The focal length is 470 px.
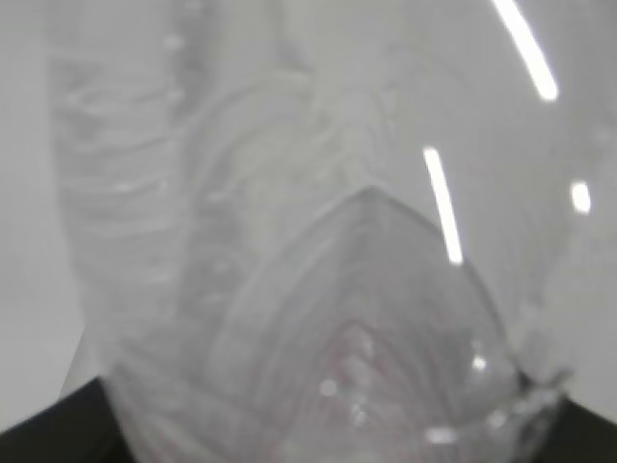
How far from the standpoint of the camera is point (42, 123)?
0.39m

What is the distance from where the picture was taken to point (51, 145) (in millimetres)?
392

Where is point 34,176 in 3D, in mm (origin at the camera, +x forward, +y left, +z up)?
(385, 223, 31)

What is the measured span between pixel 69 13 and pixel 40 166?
130 mm

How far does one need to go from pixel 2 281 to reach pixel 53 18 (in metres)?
0.22

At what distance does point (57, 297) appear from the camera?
0.37m

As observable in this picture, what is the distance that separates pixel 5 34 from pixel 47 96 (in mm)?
54

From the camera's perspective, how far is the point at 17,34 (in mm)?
380

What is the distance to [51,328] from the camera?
0.37 metres

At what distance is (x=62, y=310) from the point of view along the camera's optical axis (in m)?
0.37

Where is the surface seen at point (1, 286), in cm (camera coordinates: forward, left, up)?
(36.9, 23.9, -5.6)

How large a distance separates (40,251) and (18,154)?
8.1 centimetres

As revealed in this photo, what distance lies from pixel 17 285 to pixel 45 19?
0.22m

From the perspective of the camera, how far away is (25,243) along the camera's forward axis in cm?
37.6

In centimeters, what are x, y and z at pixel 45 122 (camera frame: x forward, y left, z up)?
(39.4, 21.9, 7.6)

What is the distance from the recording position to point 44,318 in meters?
0.37

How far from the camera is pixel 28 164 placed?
385mm
